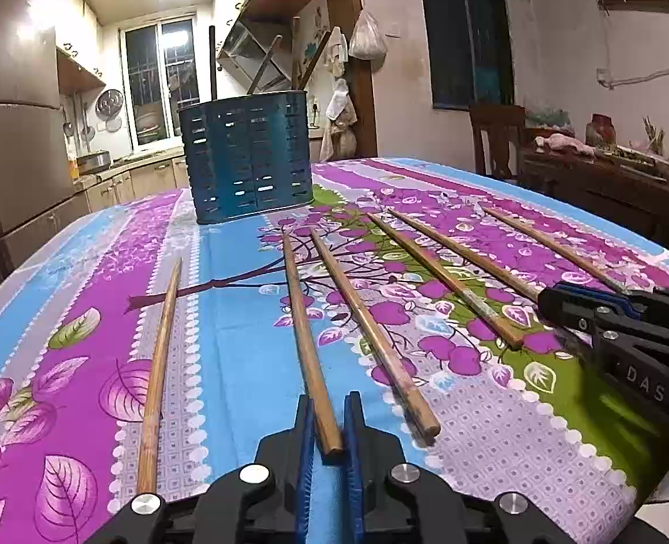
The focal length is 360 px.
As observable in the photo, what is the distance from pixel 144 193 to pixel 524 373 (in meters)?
3.274

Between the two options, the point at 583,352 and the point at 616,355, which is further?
the point at 583,352

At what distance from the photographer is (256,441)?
0.120 meters

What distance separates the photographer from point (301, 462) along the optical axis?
0.264ft

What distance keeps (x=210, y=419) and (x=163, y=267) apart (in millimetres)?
198

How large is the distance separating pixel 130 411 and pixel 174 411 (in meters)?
0.024

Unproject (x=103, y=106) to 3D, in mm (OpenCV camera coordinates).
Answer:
(-2207, -1687, 2654)

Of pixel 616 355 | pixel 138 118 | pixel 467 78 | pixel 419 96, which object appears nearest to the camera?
pixel 616 355

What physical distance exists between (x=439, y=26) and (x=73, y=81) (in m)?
2.726

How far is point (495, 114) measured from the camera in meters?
1.810

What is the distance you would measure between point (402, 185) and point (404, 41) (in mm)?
1444

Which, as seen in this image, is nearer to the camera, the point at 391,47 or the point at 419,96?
the point at 391,47

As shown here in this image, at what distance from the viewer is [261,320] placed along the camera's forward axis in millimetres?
199

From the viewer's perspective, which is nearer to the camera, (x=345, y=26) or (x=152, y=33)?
(x=345, y=26)

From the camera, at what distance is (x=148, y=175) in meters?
2.775

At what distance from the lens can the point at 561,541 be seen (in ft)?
0.138

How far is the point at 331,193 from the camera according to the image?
0.481 m

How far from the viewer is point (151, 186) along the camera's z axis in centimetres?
280.8

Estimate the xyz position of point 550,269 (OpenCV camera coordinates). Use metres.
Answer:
(0.164, -0.006, 0.236)

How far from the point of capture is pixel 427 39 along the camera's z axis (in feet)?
5.061

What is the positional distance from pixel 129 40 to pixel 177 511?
4.072 m

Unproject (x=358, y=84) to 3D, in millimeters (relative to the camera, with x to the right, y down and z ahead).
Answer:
(117, -904, 1536)

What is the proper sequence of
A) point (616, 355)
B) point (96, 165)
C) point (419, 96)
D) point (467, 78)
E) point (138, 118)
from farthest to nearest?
1. point (138, 118)
2. point (96, 165)
3. point (467, 78)
4. point (419, 96)
5. point (616, 355)
